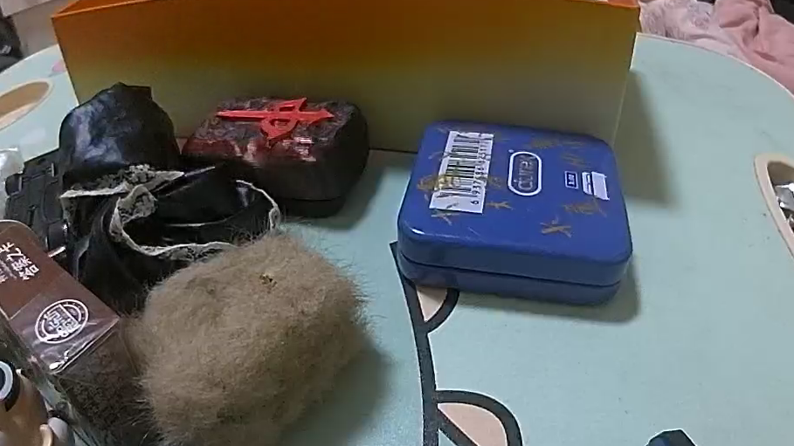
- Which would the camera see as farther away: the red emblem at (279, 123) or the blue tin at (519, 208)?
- The red emblem.
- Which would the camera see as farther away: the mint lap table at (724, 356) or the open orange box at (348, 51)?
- The open orange box.
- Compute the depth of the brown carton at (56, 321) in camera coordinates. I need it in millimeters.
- 91 mm.
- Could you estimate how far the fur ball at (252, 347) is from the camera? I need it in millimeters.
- 103 mm.
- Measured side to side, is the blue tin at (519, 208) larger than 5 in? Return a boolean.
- False
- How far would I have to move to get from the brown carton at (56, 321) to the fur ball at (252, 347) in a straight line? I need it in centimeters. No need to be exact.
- 4 cm.
